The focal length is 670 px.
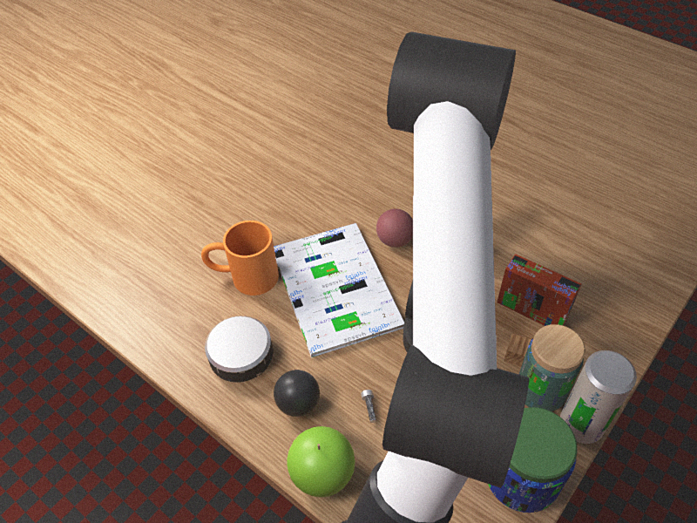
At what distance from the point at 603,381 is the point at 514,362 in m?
0.17

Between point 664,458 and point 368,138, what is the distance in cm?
106.6

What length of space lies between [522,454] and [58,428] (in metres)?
1.34

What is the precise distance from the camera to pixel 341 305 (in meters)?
0.93

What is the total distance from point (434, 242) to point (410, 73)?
11.6cm

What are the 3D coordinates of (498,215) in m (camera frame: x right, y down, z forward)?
(0.231, -0.070, 1.038)

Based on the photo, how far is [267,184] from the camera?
1094 mm

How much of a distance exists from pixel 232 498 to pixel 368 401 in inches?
33.78

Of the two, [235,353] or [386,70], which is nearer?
[235,353]

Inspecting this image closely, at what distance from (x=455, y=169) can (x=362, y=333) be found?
496 millimetres

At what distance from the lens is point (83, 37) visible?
1.37 metres

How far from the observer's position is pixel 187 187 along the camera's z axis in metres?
1.09

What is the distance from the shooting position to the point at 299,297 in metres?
0.94

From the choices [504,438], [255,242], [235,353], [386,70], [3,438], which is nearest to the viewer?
[504,438]

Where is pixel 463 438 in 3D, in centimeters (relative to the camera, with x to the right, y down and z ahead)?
(6.6, 10.1, 38.3)

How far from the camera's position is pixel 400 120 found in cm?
46.7

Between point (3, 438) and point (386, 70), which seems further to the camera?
point (3, 438)

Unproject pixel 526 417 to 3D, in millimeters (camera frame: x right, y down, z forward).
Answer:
(191, 167, 721)

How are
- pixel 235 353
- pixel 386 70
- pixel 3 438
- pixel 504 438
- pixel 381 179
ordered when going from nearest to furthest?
pixel 504 438, pixel 235 353, pixel 381 179, pixel 386 70, pixel 3 438

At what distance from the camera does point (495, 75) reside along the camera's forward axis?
1.426 ft

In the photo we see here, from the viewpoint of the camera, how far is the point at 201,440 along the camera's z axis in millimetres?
1642

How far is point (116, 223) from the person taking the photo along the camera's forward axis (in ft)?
3.44
